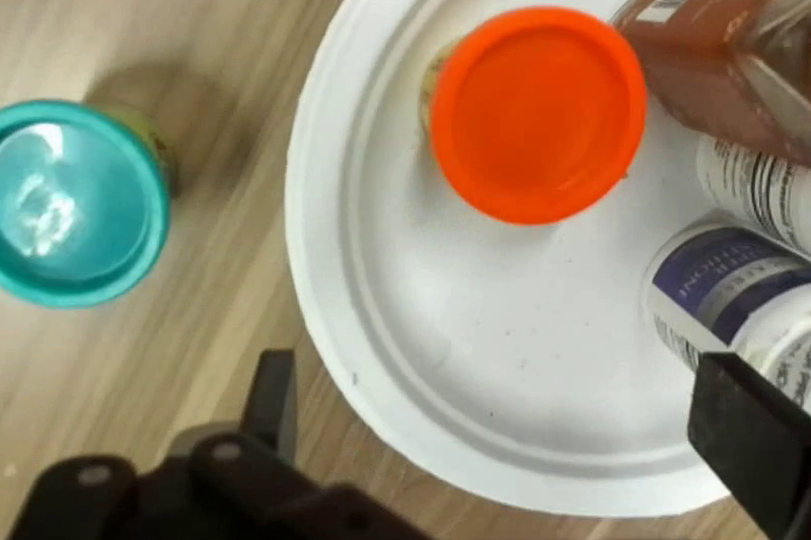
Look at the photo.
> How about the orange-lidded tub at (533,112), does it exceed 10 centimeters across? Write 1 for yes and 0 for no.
0
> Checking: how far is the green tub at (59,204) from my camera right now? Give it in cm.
about 18.1 centimeters
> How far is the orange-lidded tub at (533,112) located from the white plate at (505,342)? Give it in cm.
about 10.2 centimeters
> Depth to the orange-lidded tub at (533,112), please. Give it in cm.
about 17.3 centimeters
